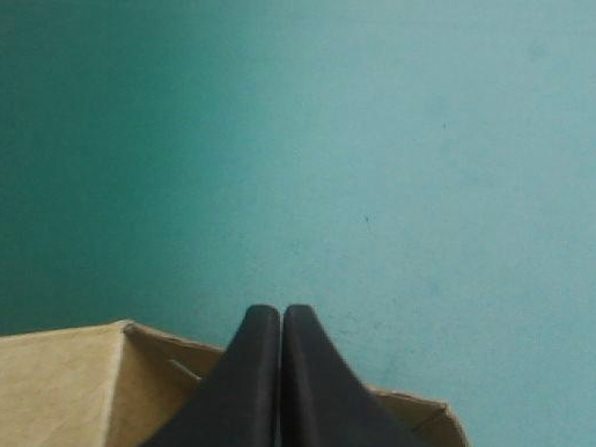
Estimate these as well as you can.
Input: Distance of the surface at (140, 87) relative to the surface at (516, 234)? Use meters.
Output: 0.288 meters
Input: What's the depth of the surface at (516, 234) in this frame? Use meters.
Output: 0.378 meters
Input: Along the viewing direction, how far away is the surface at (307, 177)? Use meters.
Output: 0.398 meters
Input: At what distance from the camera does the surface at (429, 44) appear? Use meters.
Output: 0.429 meters
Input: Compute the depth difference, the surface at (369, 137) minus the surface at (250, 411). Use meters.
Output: 0.326 meters
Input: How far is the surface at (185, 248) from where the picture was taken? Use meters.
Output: 0.386 meters
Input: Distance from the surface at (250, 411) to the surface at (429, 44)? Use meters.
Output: 0.398 meters
